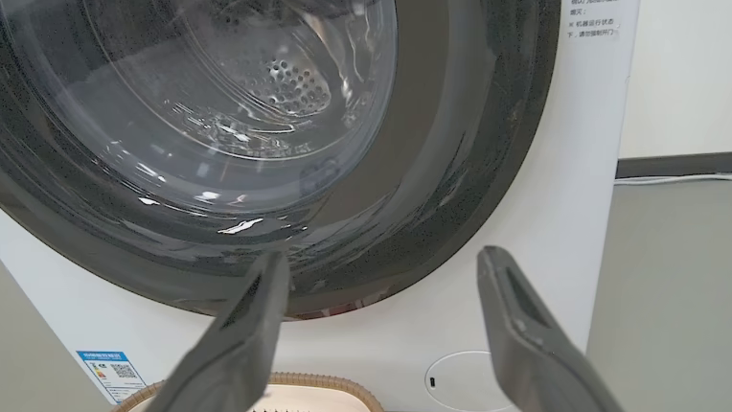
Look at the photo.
(1) i need the depth for the surface at [705, 359]
Give it in centimetres. Leave out the unit.
Solution: 58.7
(2) How far is the surface at [705, 359] from the surface at [374, 20] in centimetres? Leave out the unit.
Solution: 60.7
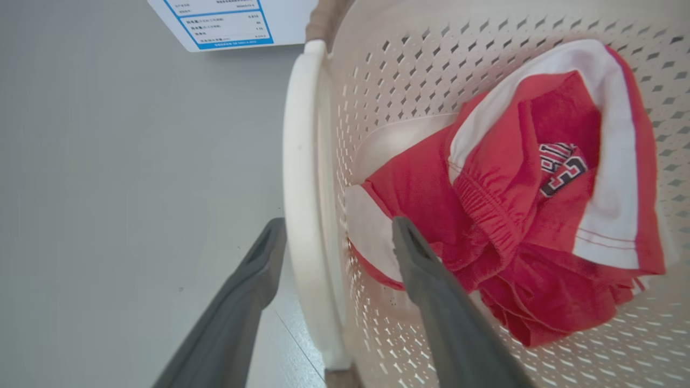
(3) i need the depth for the surface at [77, 52]
Give it in centimetres. Leave out the unit.
Solution: 30.0
(4) How far is the surface at [168, 74] from the surface at [88, 22] in centimetres? Leave out the unit.
Solution: 14.9
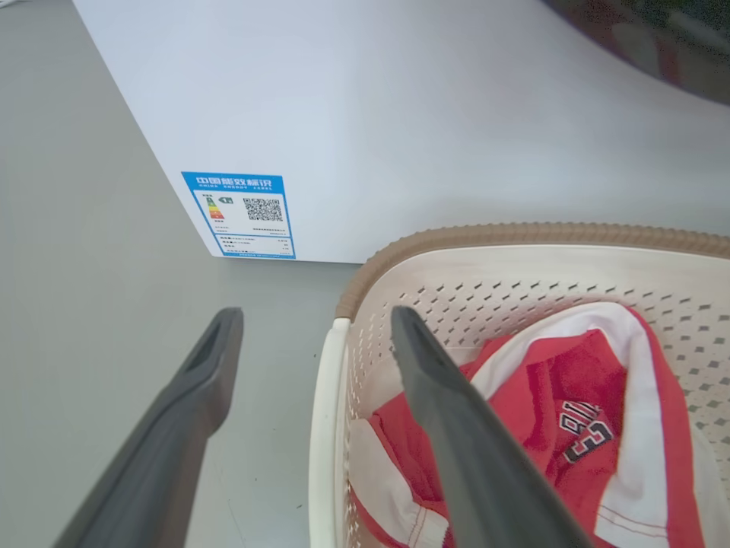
(5) i need the depth for the surface at [485, 168]
Give it in centimetres. Leave out the unit.
Solution: 24.9
(6) How far is the surface at [174, 141] from the surface at [59, 106] in centimetres? Leave out the unit.
Solution: 46.9
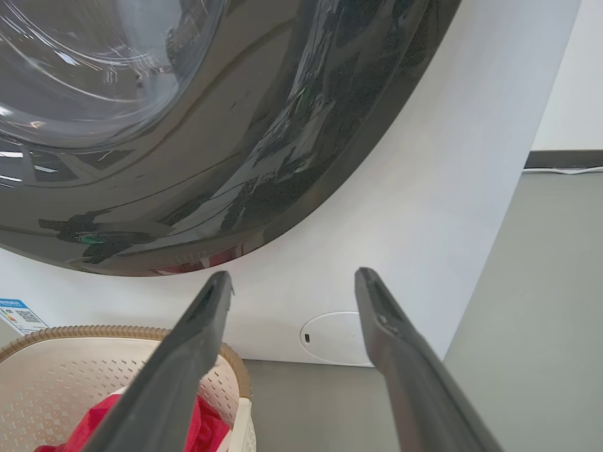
(7) i need the depth for the surface at [432, 193]
Give it in centimetres. Leave out the unit.
Solution: 24.8
(8) How far is the surface at [250, 318] from the surface at [127, 174] in centimetres? Leave out the unit.
Solution: 21.7
